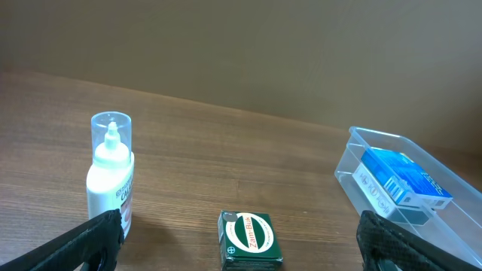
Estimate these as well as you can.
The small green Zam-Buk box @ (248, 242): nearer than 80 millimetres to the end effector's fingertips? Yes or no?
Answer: No
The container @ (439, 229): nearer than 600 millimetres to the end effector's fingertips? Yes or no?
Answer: Yes
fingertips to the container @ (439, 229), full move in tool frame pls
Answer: 222 millimetres to the right, then 141 millimetres down, then 128 millimetres forward
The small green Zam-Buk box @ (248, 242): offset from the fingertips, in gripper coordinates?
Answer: 8 millimetres to the right, then 144 millimetres down, then 114 millimetres forward
